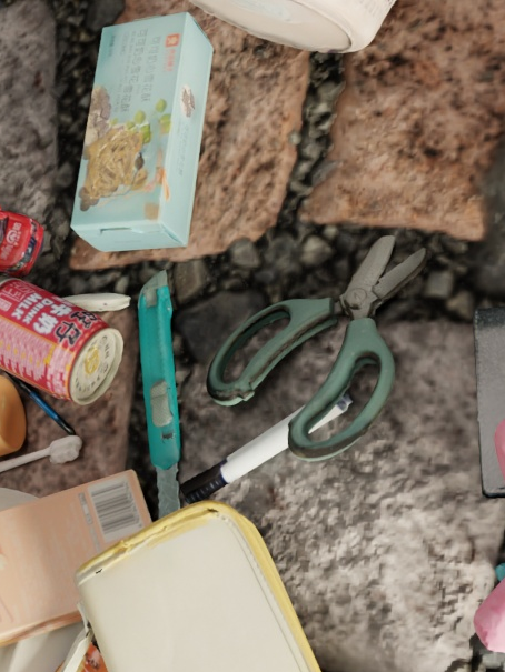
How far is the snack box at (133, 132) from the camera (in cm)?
76.6
